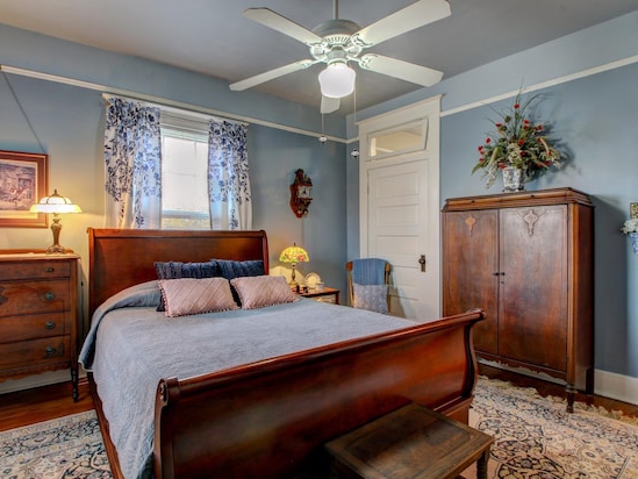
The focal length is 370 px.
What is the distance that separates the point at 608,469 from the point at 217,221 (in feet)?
11.5

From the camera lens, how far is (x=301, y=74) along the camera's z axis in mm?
3849

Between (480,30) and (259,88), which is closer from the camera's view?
(480,30)

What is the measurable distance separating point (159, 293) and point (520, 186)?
3217mm

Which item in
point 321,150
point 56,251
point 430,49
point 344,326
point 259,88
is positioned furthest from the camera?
point 321,150

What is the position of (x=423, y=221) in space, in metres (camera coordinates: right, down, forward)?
(1.21, -0.21, 4.35)

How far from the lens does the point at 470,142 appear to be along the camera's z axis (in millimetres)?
3966

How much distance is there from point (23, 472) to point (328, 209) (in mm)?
3911

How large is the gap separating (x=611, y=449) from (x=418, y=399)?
1.31m

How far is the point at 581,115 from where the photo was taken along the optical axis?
3.23m

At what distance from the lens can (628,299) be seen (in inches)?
118

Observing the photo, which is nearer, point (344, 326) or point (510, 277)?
point (344, 326)

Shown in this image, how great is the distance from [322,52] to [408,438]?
2085mm

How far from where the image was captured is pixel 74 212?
291cm

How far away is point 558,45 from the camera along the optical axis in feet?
11.0

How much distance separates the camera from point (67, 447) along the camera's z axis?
2.16 m

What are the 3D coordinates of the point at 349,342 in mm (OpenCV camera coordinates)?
(127, 439, 1582)

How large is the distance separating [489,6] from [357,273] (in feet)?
9.70

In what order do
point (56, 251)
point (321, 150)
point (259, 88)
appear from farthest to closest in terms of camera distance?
point (321, 150) → point (259, 88) → point (56, 251)

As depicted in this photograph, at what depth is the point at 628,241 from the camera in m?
3.00

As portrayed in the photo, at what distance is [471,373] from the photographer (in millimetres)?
2320

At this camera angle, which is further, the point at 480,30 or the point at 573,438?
the point at 480,30

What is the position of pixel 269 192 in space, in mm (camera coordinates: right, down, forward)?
(-602, -562, 4388)
